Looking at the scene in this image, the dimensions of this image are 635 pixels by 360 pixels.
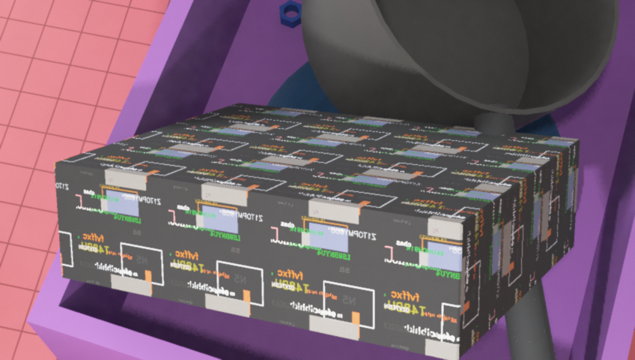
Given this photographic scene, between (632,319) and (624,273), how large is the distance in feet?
0.082

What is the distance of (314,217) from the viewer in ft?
1.595

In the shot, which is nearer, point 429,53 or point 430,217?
point 430,217

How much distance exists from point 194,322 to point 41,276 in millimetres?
104

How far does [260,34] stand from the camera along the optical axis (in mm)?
783

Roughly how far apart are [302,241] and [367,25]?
166 mm

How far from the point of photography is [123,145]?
0.587 meters

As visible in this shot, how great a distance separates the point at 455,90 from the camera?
2.345 ft

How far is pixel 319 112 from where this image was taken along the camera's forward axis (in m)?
0.666

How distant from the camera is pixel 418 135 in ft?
1.990

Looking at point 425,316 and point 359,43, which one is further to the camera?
point 359,43

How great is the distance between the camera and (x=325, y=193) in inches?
19.57

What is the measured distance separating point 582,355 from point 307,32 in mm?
251

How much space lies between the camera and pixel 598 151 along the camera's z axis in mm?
745

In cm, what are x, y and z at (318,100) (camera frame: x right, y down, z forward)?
(0.1, -5.4, 74.7)

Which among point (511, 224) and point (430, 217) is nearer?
point (430, 217)

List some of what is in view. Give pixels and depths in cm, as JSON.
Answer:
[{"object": "box", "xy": [324, 221], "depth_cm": 48.4}]

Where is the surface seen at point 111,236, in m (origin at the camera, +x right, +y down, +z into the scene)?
(-0.101, 0.028, 0.547)
